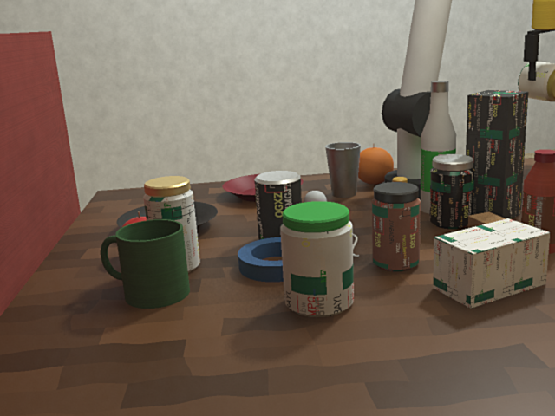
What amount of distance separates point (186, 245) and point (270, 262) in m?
0.125

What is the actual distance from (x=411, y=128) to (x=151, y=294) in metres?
0.607

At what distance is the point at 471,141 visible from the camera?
3.303 ft

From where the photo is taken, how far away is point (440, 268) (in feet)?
2.527

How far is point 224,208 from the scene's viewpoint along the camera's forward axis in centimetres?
118.8

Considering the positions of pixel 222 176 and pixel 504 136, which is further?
pixel 222 176

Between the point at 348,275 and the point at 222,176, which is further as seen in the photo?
the point at 222,176

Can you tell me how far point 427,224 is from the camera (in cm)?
102.8

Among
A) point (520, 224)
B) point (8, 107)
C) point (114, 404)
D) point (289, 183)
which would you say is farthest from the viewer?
point (8, 107)

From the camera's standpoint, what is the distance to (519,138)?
3.257ft

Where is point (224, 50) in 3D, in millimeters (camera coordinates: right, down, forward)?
(-280, -828, 3171)

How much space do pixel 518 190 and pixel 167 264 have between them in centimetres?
61.4

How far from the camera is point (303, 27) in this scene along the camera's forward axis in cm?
329.1

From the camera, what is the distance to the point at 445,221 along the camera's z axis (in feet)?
3.264

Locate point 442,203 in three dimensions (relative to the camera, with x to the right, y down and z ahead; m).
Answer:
(0.271, -0.008, 0.988)

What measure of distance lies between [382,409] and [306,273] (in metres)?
0.201

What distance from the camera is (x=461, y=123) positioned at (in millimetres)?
3824
